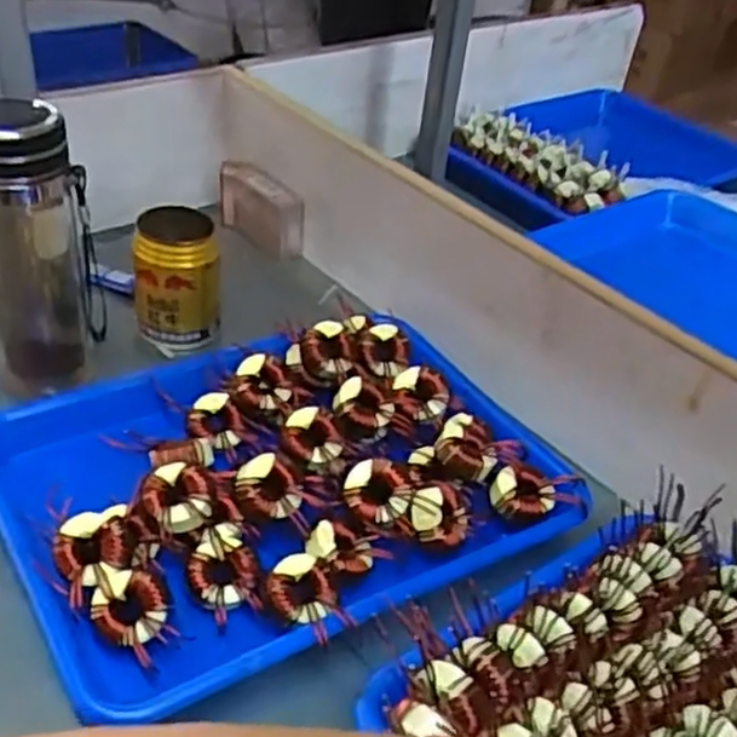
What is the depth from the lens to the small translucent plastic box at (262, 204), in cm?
79.0
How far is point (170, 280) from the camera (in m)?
0.635
